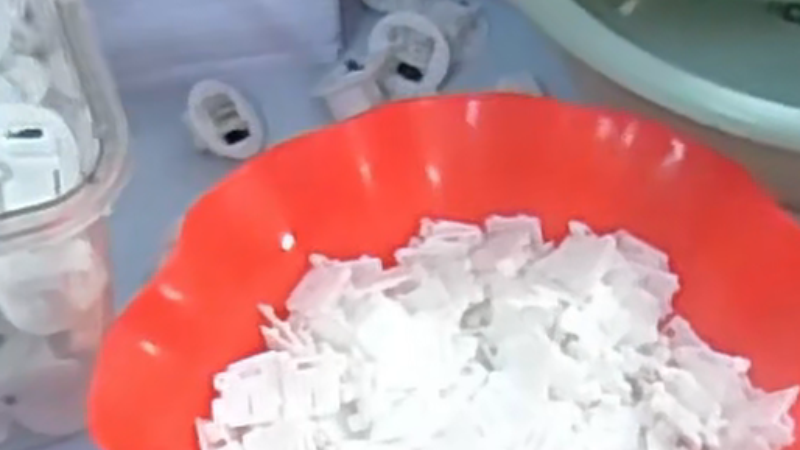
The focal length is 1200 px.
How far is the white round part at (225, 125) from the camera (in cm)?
46.4
